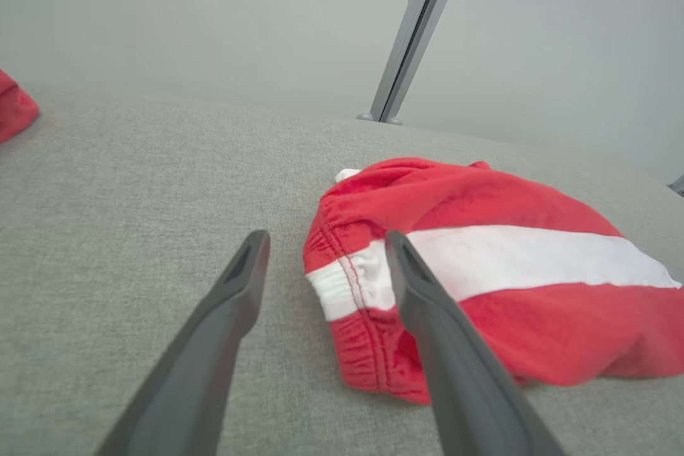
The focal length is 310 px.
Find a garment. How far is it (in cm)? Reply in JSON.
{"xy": [579, 309], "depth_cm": 13.5}
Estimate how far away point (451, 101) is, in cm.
66.1
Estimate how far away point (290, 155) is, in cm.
25.1
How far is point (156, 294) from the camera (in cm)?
14.5
